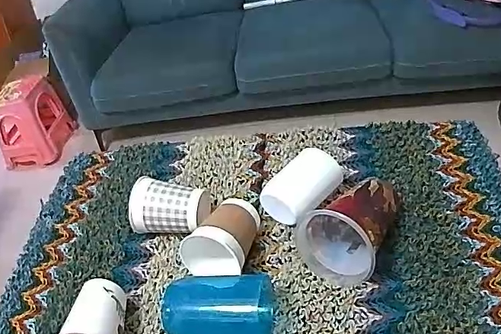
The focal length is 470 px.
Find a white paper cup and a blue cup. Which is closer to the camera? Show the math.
White paper cup: at (304, 183), depth ≈ 53.5 cm
Blue cup: at (224, 310), depth ≈ 41.8 cm
Comparison: 41.8 < 53.5
Answer: blue cup
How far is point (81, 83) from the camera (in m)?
1.625
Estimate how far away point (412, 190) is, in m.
0.575
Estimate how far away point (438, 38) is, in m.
1.524
